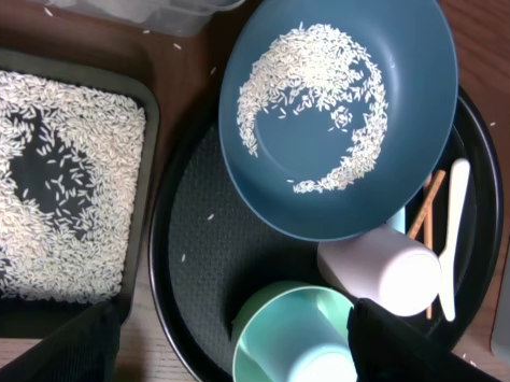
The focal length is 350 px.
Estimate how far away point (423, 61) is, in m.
0.276
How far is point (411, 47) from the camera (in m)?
0.276
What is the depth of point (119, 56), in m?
0.267
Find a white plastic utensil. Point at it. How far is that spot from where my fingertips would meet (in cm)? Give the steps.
Where the fingertips would meet: pixel (232, 318), depth ≈ 9.5 cm
White plastic utensil: pixel (461, 166), depth ≈ 34.9 cm
Ahead = object depth − fingertip depth = 34.9 − 9.5 = 25.4 cm
Right of the fingertips ≈ 22.7 cm
Down from the fingertips ≈ -6.2 cm
Total distance = √(ahead² + right² + down²) = √(25.4² + 22.7² + (-6.2)²) = 34.6 cm
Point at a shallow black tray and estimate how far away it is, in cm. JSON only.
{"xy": [240, 256], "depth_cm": 30.5}
